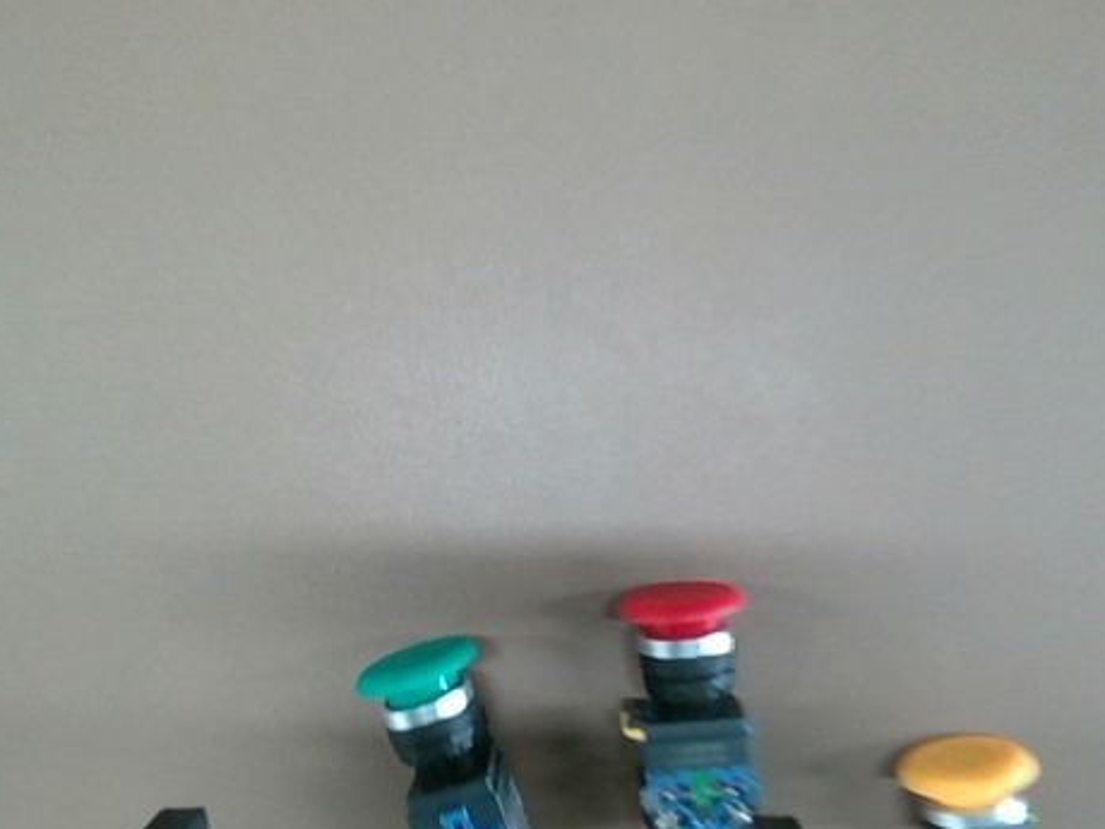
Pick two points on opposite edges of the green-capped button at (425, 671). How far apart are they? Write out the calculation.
Real size ~ 3.5 cm
Edges: (364, 696), (476, 651)
Apparent size = sqrt((476 - 364)**2 + (696 - 651)**2) = 121 px
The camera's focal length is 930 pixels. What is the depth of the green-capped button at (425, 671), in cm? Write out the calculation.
Distance = focal length * real size / apparent size = 930 * 3.5 / 121 = 26.9 cm
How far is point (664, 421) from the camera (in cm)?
30.6
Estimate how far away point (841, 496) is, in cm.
30.5
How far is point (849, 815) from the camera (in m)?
0.309
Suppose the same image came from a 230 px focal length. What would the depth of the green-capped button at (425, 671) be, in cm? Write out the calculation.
Distance = focal length * real size / apparent size = 230 * 3.5 / 121 = 6.7 cm
